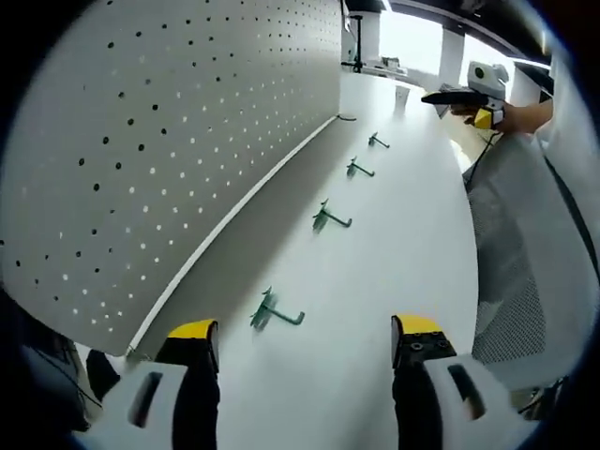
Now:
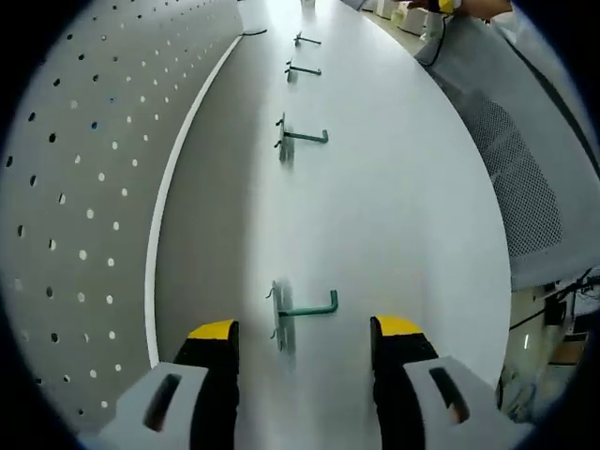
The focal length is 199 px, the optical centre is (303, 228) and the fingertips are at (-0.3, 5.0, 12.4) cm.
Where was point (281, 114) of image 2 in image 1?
[326, 198]
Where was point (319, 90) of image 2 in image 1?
[366, 188]
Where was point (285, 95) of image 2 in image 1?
[339, 185]
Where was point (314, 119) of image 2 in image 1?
[350, 209]
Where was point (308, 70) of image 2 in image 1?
[365, 170]
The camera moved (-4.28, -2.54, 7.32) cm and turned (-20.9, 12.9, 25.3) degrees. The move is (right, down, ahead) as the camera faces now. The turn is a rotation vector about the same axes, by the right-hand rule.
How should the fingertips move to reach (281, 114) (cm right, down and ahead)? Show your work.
In image 1: (326, 198)
Lens distortion: too large to triangulate
Estimated depth ≈ 17.4 cm
Right of the camera ≈ -2.1 cm
Down from the camera ≈ -11.4 cm
From the fingertips = (right, down, depth) − fingertips = (-2.1, -11.4, 17.4) − (-0.3, 5.0, 12.4) = (-1.8, -16.4, 5.0) cm
Between the fingers? no
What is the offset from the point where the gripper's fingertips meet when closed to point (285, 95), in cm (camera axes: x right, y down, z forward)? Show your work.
In image 1: (339, 185)
Lens distortion: too large to triangulate
Estimated depth ≈ 18.4 cm
Right of the camera ≈ -2.0 cm
Down from the camera ≈ -14.8 cm
From the fingertips = (right, down, depth) − fingertips = (-2.0, -14.8, 18.4) − (-0.3, 5.0, 12.4) = (-1.7, -19.8, 6.0) cm
Between the fingers? no
